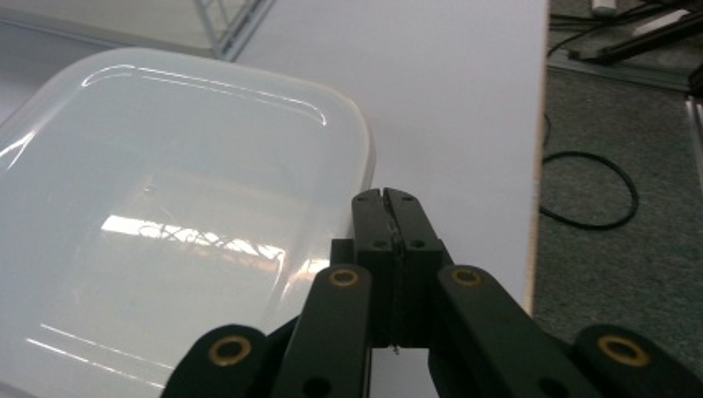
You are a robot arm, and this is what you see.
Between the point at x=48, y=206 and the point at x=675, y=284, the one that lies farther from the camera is the point at x=675, y=284.
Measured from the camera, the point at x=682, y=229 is 0.575 m away.
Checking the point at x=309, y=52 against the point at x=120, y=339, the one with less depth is the point at x=120, y=339.
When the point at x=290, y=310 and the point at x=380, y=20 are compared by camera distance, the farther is the point at x=380, y=20.
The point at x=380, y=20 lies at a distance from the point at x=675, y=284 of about 0.600 m.
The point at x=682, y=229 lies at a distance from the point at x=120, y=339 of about 0.759 m.
